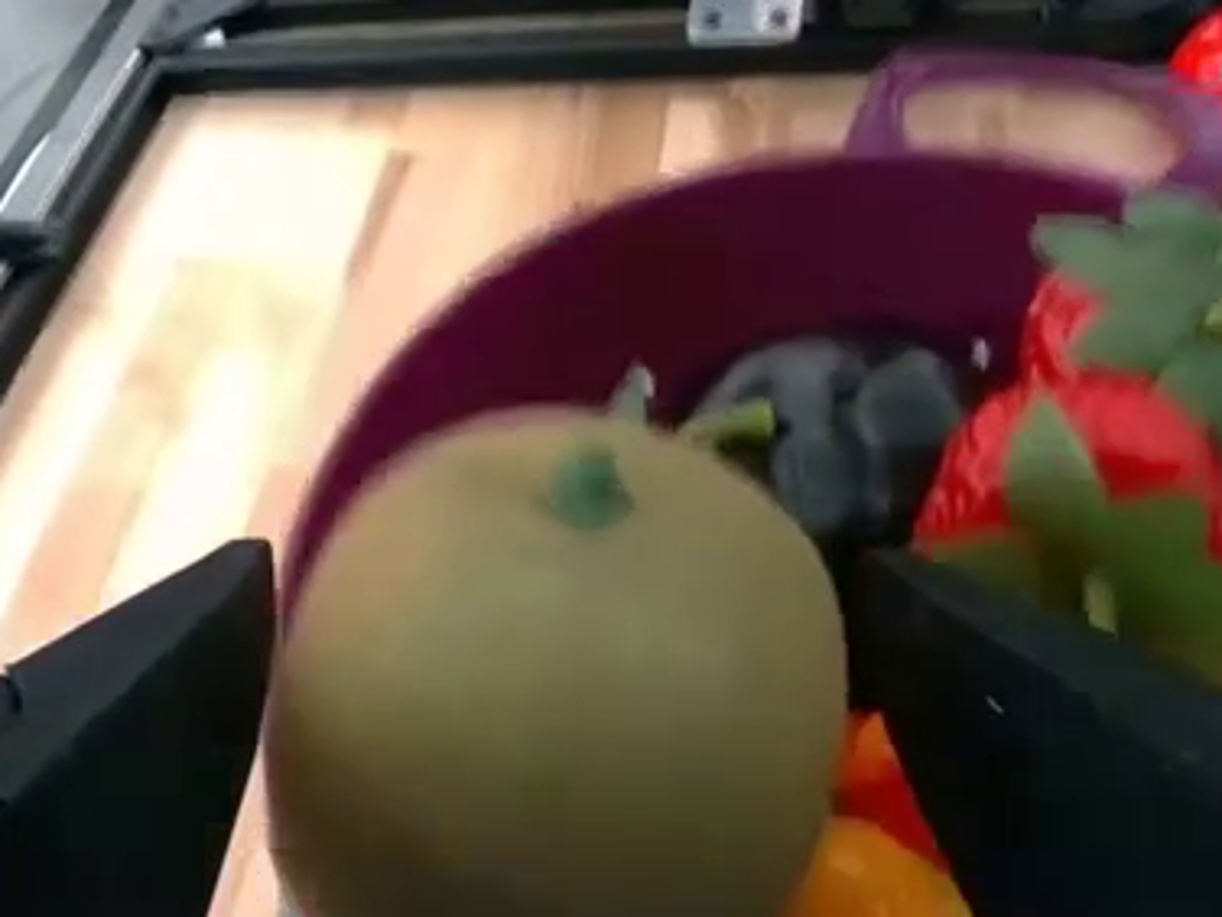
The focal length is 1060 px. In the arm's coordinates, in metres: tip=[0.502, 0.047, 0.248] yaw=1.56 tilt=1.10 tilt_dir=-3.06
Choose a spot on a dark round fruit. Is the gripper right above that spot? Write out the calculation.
Dark round fruit: at (836, 427)
Spot straight below the gripper: (571, 587)
Offset right in the picture: about 0.038 m
Offset up in the picture: about 0.039 m
Picture right, in the arm's axes = (cos(yaw), sin(yaw)) = (cos(1.56), sin(1.56)) = (0.011, 1.000)
Picture up, in the arm's axes = (-sin(yaw), cos(yaw)) = (-1.000, 0.011)
Move = offset right * picture right + offset up * picture up = 0.038 * (0.011, 1.000) + 0.039 * (-1.000, 0.011) = (-0.039, 0.038) m
Target = tip + move = (0.502, 0.047) + (-0.039, 0.038) = (0.463, 0.085) m
Length of the move = sqrt((-0.039)^2 + 0.038^2) = 0.054 m
Lined up (within 0.02 m)? 0.054 >= 0.02, so no
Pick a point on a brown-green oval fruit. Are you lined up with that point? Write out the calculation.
Brown-green oval fruit: at (557, 671)
Spot straight below the gripper: (571, 587)
Offset right in the picture: about 0.000 m
Offset up in the picture: about -0.019 m
Picture right, in the arm's axes = (cos(yaw), sin(yaw)) = (cos(1.56), sin(1.56)) = (0.011, 1.000)
Picture up, in the arm's axes = (-sin(yaw), cos(yaw)) = (-1.000, 0.011)
Move = offset right * picture right + offset up * picture up = 0.000 * (0.011, 1.000) + (-0.019) * (-1.000, 0.011) = (0.019, 0.000) m
Target = tip + move = (0.502, 0.047) + (0.019, 0.000) = (0.521, 0.047) m
Length of the move = sqrt(0.019^2 + 0.000^2) = 0.019 m
Lined up (within 0.02 m)? 0.019 < 0.02, so yes
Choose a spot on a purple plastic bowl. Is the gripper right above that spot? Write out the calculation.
Purple plastic bowl: at (729, 297)
Spot straight below the gripper: (571, 587)
Offset right in the picture: about 0.028 m
Offset up in the picture: about 0.077 m
Picture right, in the arm's axes = (cos(yaw), sin(yaw)) = (cos(1.56), sin(1.56)) = (0.011, 1.000)
Picture up, in the arm's axes = (-sin(yaw), cos(yaw)) = (-1.000, 0.011)
Move = offset right * picture right + offset up * picture up = 0.028 * (0.011, 1.000) + 0.077 * (-1.000, 0.011) = (-0.077, 0.029) m
Target = tip + move = (0.502, 0.047) + (-0.077, 0.029) = (0.425, 0.076) m
Length of the move = sqrt((-0.077)^2 + 0.029^2) = 0.082 m
Lined up (within 0.02 m)? 0.082 >= 0.02, so no
